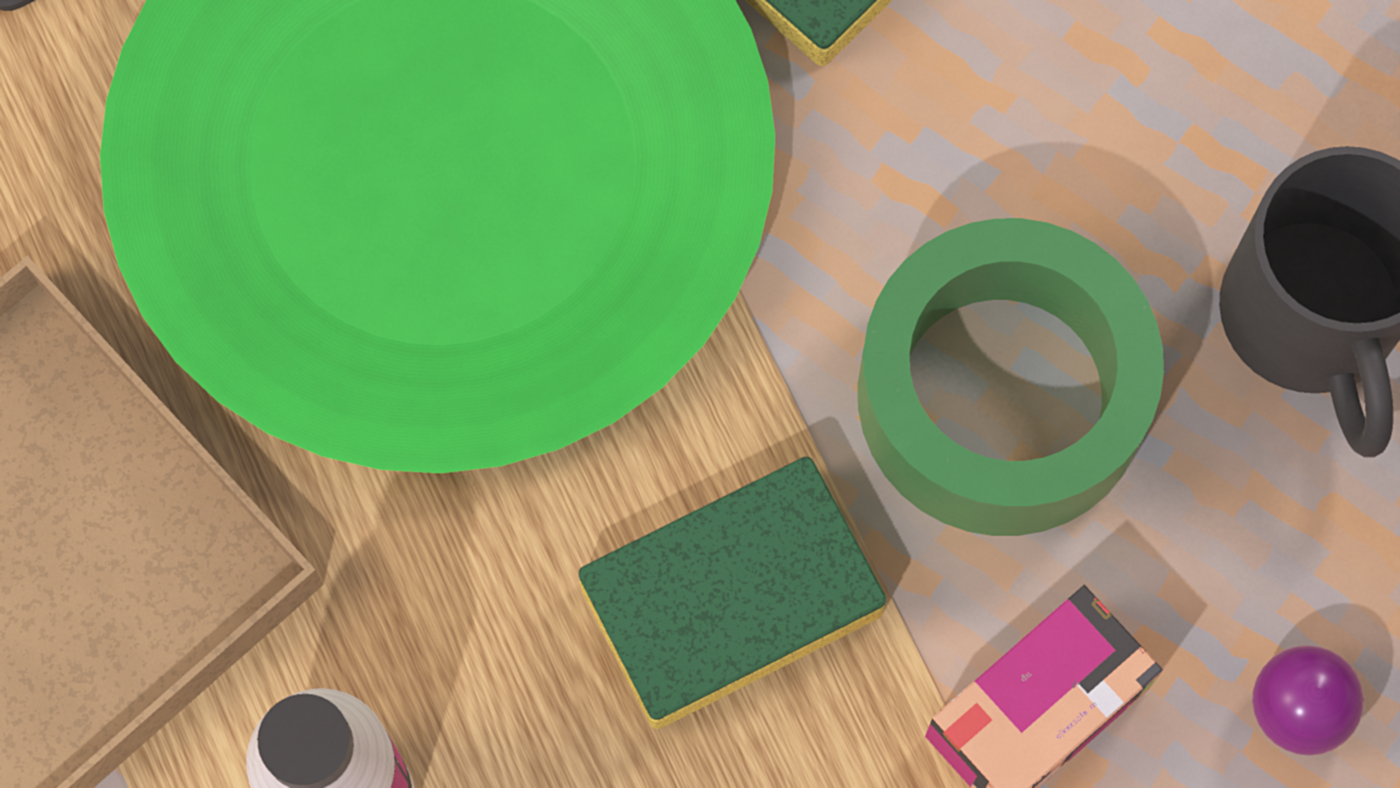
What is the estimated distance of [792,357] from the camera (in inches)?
47.74

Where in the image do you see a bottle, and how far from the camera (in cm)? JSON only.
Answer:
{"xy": [323, 745], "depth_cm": 103.2}

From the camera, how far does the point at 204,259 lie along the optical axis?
3.969ft

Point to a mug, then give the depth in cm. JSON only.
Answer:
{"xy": [1332, 276], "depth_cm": 121.7}

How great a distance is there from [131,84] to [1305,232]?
45.3 centimetres

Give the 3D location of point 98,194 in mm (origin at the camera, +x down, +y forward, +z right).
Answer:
(-77, 1229, -232)

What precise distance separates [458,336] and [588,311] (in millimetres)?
50

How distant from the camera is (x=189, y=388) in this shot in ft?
3.965

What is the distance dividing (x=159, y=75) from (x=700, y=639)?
304 millimetres

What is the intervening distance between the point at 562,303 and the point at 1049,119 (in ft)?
0.667

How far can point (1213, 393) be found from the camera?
3.965ft

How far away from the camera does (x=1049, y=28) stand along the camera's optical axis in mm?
1249

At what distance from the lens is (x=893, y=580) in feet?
3.902

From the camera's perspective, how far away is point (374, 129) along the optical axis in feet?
4.042

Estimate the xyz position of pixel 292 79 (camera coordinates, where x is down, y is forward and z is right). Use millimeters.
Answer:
(-122, 1238, -158)

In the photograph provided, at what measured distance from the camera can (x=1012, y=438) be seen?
1.204 meters

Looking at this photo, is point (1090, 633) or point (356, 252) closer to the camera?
point (1090, 633)
